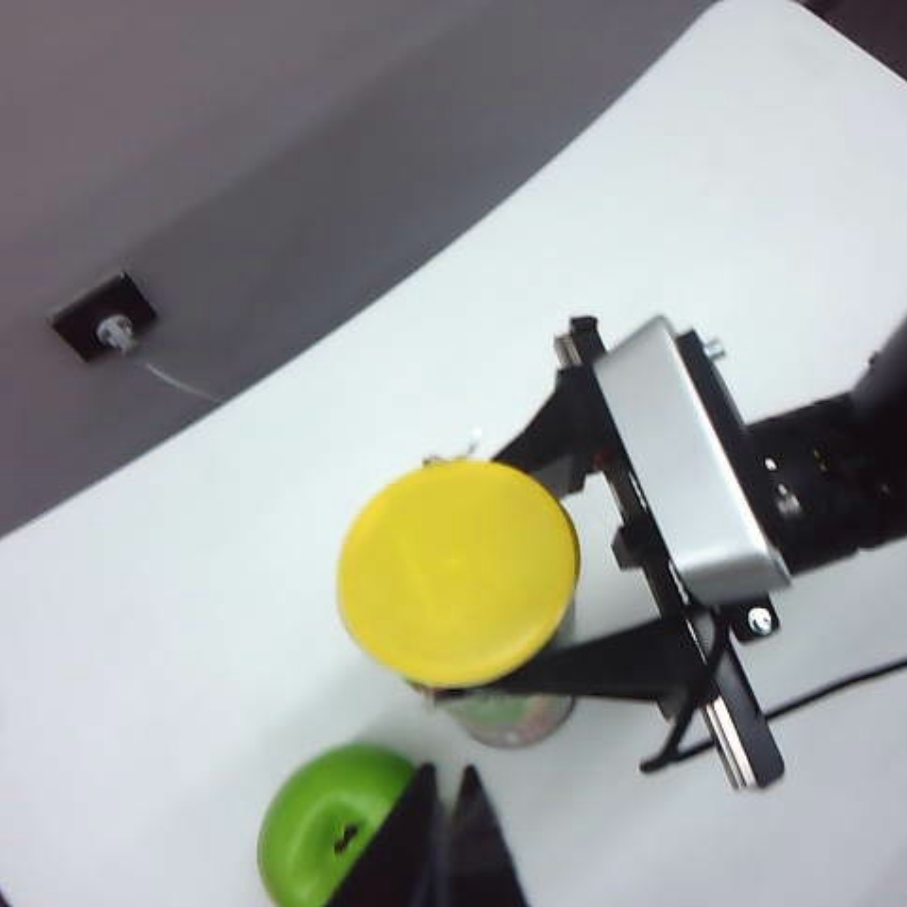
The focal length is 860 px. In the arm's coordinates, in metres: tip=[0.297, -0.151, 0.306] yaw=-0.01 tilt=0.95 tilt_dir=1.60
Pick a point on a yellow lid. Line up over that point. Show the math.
Yellow lid: pixel (460, 562)
Where the gripper would land: (542, 849)
Error right in the image: about -0.020 m
Error up in the image: about 0.075 m
Image right, in the arm's axes = (cos(yaw), sin(yaw)) = (cos(-0.01), sin(-0.01)) = (1.000, -0.010)
Image up, in the arm's axes = (-sin(yaw), cos(yaw)) = (0.010, 1.000)
Move = error right * image right + error up * image up = -0.020 * (1.000, -0.010) + 0.075 * (0.010, 1.000) = (-0.019, 0.075) m
New position = tip + move = (0.297, -0.151) + (-0.019, 0.075) = (0.278, -0.076) m
Length of the move = sqrt((-0.019)^2 + 0.075^2) = 0.077 m
Already lined up (within 0.02 m)? 0.077 >= 0.02, so no
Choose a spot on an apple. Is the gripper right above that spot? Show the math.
Apple: pixel (333, 804)
Where the gripper would land: (542, 849)
Error right in the image: about -0.087 m
Error up in the image: about 0.014 m
Image right, in the arm's axes = (cos(yaw), sin(yaw)) = (cos(-0.01), sin(-0.01)) = (1.000, -0.010)
Image up, in the arm's axes = (-sin(yaw), cos(yaw)) = (0.010, 1.000)
Move = error right * image right + error up * image up = -0.087 * (1.000, -0.010) + 0.014 * (0.010, 1.000) = (-0.087, 0.015) m
New position = tip + move = (0.297, -0.151) + (-0.087, 0.015) = (0.210, -0.136) m
Length of the move = sqrt((-0.087)^2 + 0.015^2) = 0.088 m
Lined up (within 0.02 m)? 0.088 >= 0.02, so no
